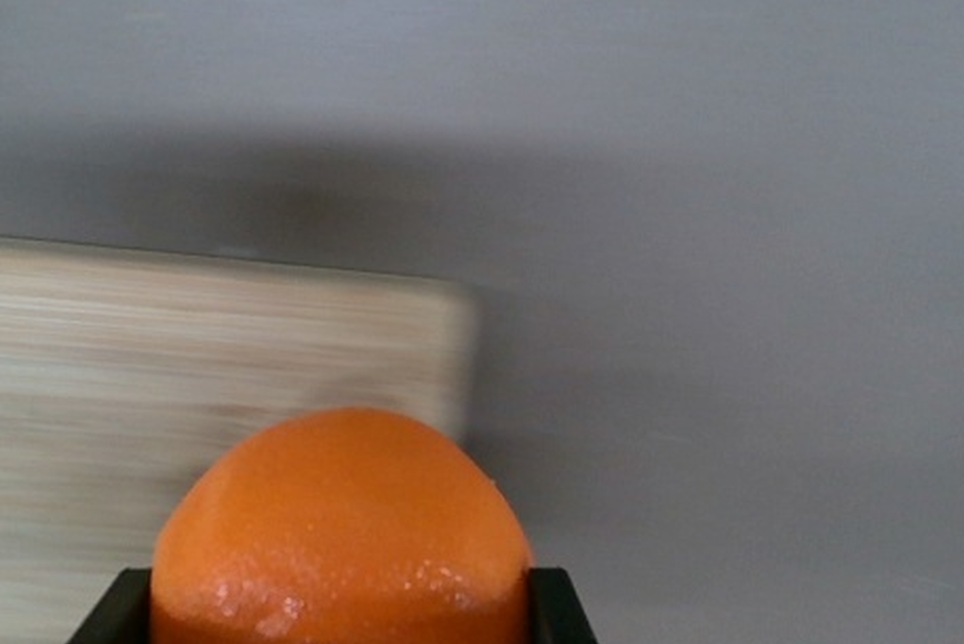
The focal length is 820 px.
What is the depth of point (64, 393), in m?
0.203
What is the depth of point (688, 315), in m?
0.227
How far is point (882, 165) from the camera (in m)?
0.220
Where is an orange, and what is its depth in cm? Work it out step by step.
Pixel: (338, 626)
Endpoints: (152, 598), (526, 598)
Apparent span = 526 - 152 = 374 px
Actual span ≈ 6.4 cm
Distance = focal length * actual span / apparent span = 820 * 6.4 / 374 = 14.0 cm
